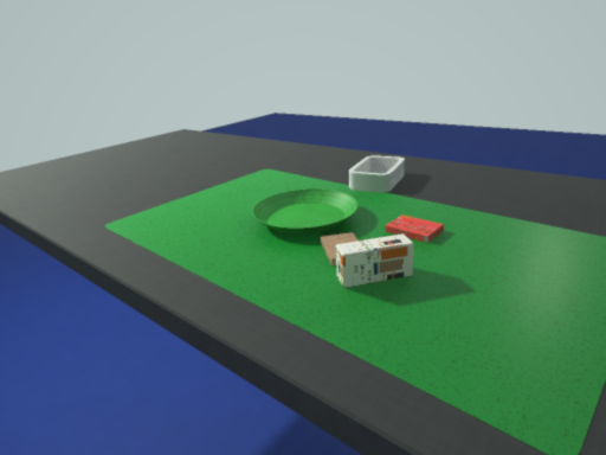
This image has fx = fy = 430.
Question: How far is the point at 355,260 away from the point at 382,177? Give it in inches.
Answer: 9.8 in

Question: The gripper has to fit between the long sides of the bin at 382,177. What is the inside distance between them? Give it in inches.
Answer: 2.0 in

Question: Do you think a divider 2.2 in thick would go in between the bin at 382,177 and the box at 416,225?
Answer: Yes

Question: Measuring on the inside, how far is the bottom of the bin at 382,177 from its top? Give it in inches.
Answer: 0.8 in

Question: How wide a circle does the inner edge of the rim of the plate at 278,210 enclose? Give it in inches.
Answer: 5.1 in

